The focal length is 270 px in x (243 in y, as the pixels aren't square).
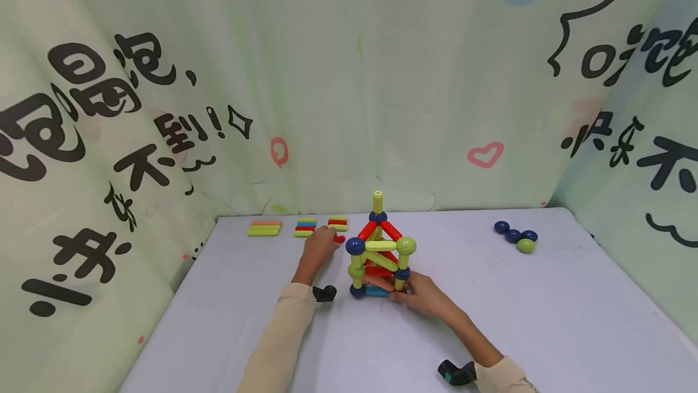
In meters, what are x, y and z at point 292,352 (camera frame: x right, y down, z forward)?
(-0.073, 0.268, 0.410)

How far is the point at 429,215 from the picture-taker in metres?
0.760

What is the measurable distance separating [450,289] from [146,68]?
81.2 centimetres

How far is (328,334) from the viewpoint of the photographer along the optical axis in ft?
1.699

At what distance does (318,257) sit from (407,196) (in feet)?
1.043

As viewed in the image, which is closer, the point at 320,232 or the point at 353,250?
the point at 353,250

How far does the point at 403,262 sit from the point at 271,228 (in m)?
0.406

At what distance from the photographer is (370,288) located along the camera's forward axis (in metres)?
0.563

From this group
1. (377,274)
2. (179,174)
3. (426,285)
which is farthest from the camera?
(179,174)

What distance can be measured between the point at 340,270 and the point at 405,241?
22.3cm

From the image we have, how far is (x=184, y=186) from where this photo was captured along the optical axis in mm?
639

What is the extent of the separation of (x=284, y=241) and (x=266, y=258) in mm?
69

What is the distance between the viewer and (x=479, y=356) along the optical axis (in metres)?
0.410

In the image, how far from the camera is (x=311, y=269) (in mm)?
542

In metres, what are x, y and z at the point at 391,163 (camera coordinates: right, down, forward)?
(0.130, -0.091, 0.670)

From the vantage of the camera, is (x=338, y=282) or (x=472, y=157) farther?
(x=472, y=157)

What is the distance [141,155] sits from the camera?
0.545 m

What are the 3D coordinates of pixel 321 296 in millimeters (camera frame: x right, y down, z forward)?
(-35, 218, 521)

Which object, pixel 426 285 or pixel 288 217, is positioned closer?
pixel 426 285

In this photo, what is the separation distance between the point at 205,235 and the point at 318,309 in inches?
15.82

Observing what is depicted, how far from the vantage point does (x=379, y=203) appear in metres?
0.472

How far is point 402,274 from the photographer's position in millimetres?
497

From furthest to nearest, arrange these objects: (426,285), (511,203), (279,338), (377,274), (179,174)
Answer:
1. (511,203)
2. (179,174)
3. (377,274)
4. (426,285)
5. (279,338)
